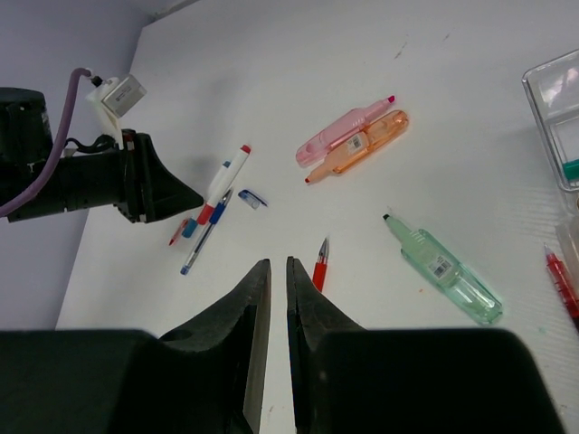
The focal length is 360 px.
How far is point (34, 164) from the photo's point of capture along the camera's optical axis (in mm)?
325

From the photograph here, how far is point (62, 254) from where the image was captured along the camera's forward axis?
751 millimetres

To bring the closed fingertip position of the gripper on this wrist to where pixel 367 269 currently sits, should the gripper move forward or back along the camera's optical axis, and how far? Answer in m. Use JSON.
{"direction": "forward", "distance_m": 0.167}

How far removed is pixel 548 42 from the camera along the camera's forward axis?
0.867 feet

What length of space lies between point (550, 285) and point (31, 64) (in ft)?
2.823

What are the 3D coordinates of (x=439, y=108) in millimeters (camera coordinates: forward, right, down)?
(307, 128, -96)

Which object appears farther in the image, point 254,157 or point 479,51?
point 254,157

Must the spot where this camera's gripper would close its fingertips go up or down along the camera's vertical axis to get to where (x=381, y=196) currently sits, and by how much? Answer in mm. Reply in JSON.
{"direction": "up", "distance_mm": 40}

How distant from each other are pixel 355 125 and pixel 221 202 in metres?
0.203

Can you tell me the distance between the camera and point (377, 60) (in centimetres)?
36.0

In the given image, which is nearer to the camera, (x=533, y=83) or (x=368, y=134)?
(x=533, y=83)

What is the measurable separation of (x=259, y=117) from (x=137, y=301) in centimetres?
33.6

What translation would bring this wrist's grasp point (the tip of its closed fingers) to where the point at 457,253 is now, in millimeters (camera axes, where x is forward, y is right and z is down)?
(123, 132, 7)

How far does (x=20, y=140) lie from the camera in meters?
0.308

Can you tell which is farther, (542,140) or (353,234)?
(353,234)

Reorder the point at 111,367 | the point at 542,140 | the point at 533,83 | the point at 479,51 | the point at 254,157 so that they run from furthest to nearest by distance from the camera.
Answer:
the point at 254,157 > the point at 479,51 > the point at 542,140 > the point at 533,83 > the point at 111,367

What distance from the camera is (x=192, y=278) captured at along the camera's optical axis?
47.3 cm

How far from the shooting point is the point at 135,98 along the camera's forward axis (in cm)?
36.2

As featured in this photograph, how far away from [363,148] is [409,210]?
7.3 centimetres

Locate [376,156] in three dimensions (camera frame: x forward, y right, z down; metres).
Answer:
(0.336, 0.080, -0.059)

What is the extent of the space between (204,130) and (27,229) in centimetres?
45.4

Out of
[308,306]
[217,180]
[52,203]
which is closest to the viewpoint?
[308,306]

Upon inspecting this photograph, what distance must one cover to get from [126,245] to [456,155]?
533 mm

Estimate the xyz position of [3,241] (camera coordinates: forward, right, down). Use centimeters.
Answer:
(67.3, -54.8, 4.2)

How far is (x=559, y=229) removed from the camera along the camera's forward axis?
0.770 feet

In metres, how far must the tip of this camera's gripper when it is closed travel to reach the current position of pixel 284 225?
0.241

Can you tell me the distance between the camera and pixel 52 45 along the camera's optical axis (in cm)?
68.8
